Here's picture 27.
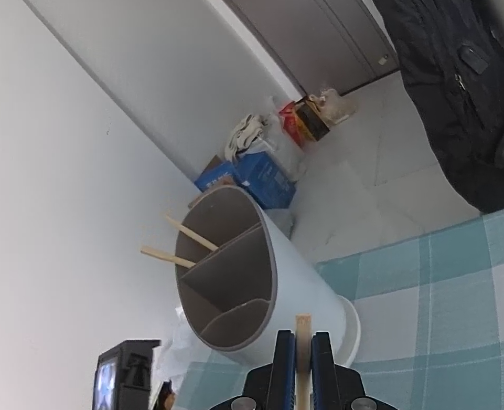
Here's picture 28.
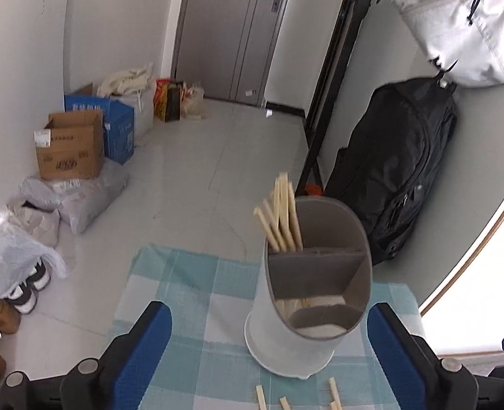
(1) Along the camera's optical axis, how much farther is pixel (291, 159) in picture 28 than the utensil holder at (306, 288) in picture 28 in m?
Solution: 1.41 meters
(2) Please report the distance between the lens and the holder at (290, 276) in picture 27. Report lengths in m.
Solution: 0.23 meters
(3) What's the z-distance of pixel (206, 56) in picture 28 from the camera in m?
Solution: 2.20 meters
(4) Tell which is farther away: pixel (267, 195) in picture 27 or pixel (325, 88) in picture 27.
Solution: pixel (325, 88) in picture 27
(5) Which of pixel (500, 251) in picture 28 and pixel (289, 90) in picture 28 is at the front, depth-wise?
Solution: pixel (500, 251) in picture 28
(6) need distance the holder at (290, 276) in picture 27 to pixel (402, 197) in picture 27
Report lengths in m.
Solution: 0.94 meters
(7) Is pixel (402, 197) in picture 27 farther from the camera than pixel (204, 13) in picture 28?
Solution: no
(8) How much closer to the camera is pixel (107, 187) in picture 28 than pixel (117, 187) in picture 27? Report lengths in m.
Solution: 0.20 meters
